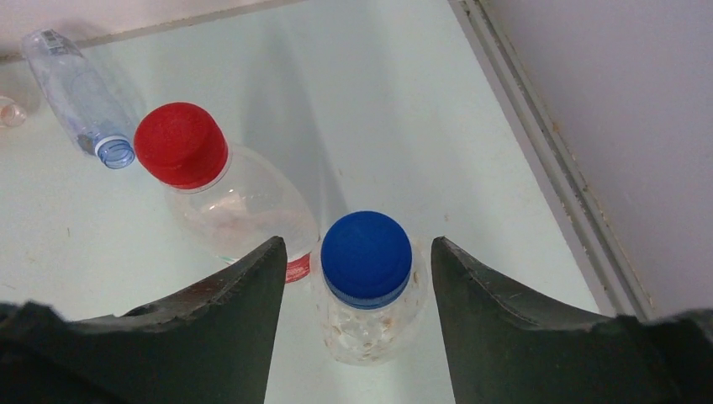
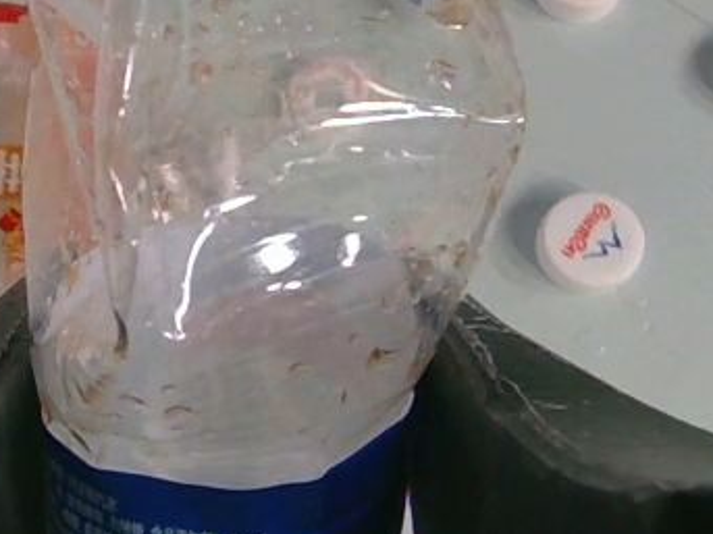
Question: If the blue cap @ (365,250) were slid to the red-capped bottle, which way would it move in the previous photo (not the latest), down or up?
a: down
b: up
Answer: b

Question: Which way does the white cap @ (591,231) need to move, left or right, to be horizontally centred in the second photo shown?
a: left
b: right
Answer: a

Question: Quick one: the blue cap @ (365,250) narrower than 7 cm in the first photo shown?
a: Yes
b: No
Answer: a

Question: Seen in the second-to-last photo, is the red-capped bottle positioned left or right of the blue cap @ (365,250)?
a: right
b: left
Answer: b

